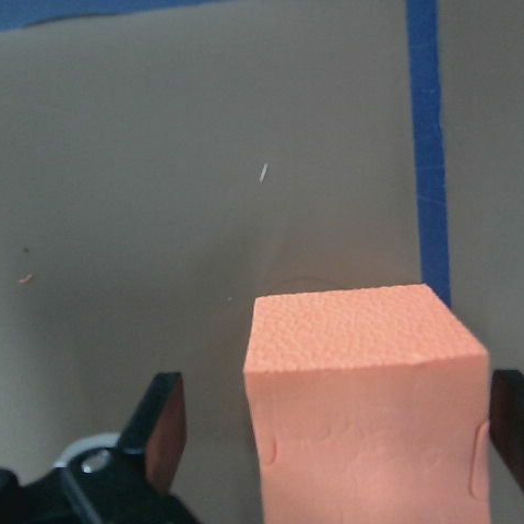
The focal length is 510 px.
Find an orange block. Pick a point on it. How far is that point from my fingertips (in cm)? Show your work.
Where the fingertips would meet: pixel (336, 384), depth ≈ 15.9 cm
Orange block: pixel (367, 381), depth ≈ 12.0 cm
Ahead = object depth − fingertip depth = 12.0 − 15.9 = -3.9 cm
Right of the fingertips ≈ 0.5 cm
Down from the fingertips ≈ -1.0 cm
Total distance = √(ahead² + right² + down²) = √((-3.9)² + 0.5² + (-1.0)²) = 4.1 cm
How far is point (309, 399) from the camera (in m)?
0.121
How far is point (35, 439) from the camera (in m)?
0.187
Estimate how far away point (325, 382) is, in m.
0.120
